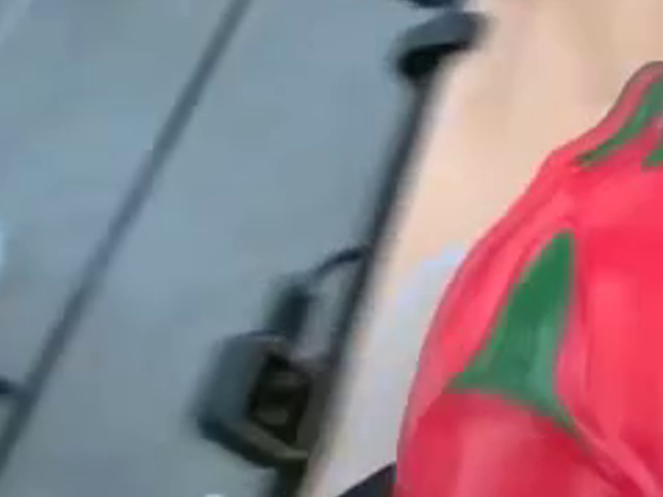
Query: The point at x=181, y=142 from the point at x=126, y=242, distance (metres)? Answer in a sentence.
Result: distance from the point at x=181, y=142 to the point at x=126, y=242 is roughly 0.33 m
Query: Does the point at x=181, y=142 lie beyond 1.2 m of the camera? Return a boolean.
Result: true
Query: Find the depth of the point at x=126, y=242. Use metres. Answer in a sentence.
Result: From the viewpoint of this photo, the point at x=126, y=242 is 2.46 m away.
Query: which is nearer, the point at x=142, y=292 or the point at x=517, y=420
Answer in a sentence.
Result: Of the two, the point at x=142, y=292 and the point at x=517, y=420, the one nearest the camera is the point at x=517, y=420.
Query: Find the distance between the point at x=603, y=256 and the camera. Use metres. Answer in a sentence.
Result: Looking through the camera, the point at x=603, y=256 is about 0.08 m away.
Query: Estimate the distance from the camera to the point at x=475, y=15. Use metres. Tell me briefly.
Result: The point at x=475, y=15 sits 0.54 m from the camera.
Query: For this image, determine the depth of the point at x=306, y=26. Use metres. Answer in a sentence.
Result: Seen from the camera, the point at x=306, y=26 lies at a depth of 2.59 m.
